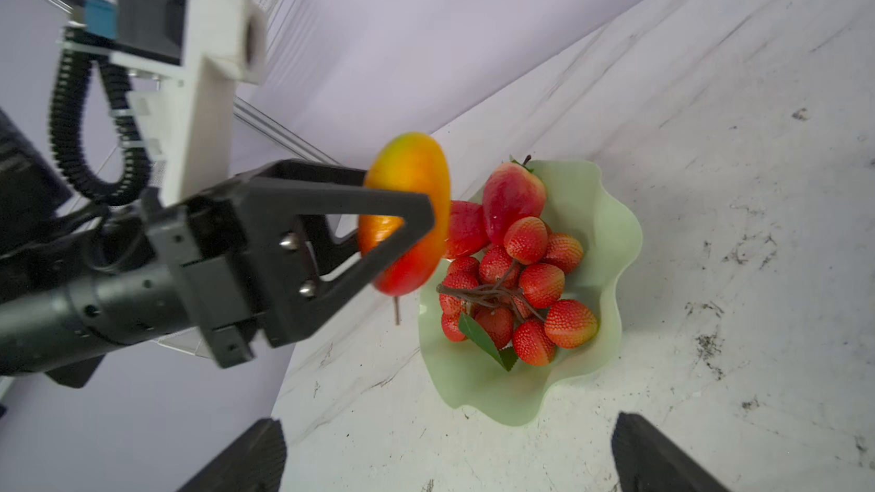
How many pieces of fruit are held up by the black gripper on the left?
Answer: Just one.
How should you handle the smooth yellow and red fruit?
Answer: Hold it gently but securely so that it isn't bruised or dropped.
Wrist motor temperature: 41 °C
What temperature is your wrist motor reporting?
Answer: My wrist motor is reporting 41 °C.
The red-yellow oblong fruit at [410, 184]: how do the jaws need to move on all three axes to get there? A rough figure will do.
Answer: left: 1 centimetre, up: 3 centimetres, forward: 10 centimetres
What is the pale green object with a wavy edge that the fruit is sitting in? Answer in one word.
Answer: Bowl
